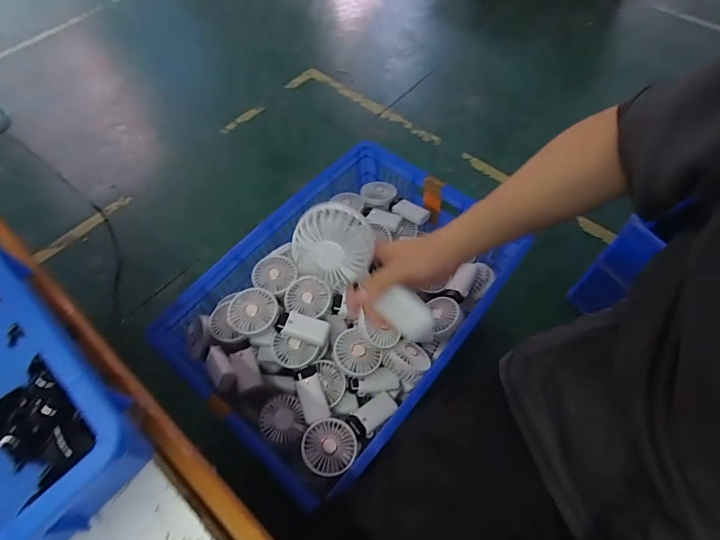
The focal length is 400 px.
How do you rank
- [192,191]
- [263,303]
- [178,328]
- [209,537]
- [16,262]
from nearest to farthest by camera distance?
[209,537] → [16,262] → [263,303] → [178,328] → [192,191]

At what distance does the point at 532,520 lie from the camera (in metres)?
0.396

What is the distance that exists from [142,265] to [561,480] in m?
1.448

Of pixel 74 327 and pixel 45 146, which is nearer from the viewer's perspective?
pixel 74 327

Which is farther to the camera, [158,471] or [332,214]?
[332,214]

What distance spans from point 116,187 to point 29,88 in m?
0.792

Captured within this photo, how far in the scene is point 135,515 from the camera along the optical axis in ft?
0.908

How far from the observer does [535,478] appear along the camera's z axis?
0.412 m

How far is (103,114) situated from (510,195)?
196.8cm

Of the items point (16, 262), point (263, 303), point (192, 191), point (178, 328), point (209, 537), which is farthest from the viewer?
point (192, 191)

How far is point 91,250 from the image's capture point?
4.417 ft

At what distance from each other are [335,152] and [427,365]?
1.371m

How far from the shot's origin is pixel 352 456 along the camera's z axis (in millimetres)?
646

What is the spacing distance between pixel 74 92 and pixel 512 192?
2189 millimetres

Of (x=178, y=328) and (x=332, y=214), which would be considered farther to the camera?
(x=178, y=328)

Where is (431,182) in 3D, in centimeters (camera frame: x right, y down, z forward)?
(16.8, -20.6, 93.6)

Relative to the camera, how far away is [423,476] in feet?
1.546

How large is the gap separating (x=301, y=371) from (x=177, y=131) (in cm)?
142.7

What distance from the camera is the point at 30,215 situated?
5.232ft

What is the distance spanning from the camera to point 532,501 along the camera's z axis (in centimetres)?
40.3

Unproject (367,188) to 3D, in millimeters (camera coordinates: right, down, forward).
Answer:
(20, -208, 1013)

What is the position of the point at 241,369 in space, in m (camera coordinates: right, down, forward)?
(-0.216, 0.181, 0.722)

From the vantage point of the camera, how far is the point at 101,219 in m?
1.411
